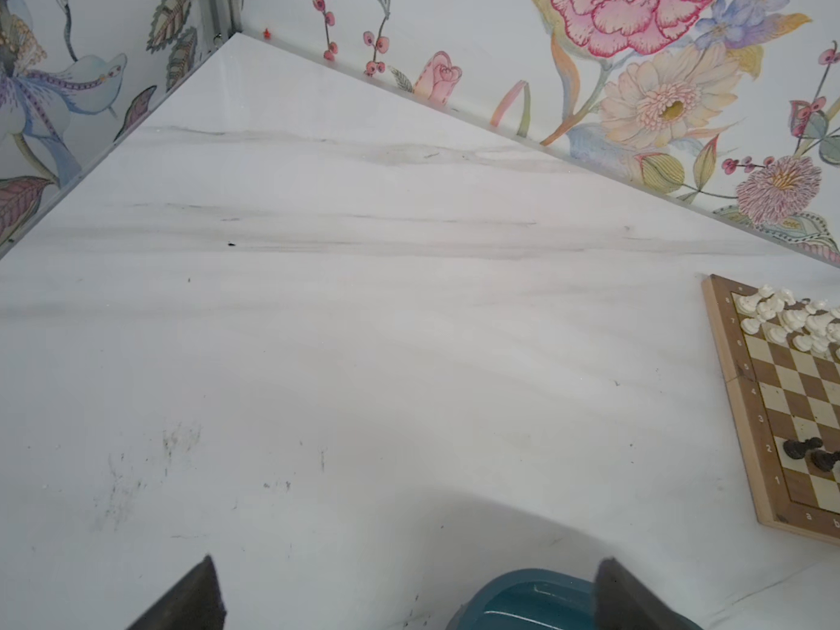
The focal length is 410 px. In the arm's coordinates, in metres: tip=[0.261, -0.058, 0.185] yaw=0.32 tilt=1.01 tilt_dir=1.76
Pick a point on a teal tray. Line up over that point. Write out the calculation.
Teal tray: at (525, 629)
Going straight down, the gripper lands at: (344, 604)
Offset right in the picture: about 0.113 m
Offset up in the picture: about -0.013 m
Picture right, in the arm's axes = (cos(yaw), sin(yaw)) = (cos(0.32), sin(0.32)) = (0.949, 0.315)
Picture up, in the arm's axes = (-sin(yaw), cos(yaw)) = (-0.315, 0.949)
Move = offset right * picture right + offset up * picture up = 0.113 * (0.949, 0.315) + (-0.013) * (-0.315, 0.949) = (0.111, 0.023) m
New position = tip + move = (0.261, -0.058) + (0.111, 0.023) = (0.372, -0.035) m
Distance to move = sqrt(0.111^2 + 0.023^2) = 0.113 m
Already lined up (within 0.02 m)? 0.113 >= 0.02, so no
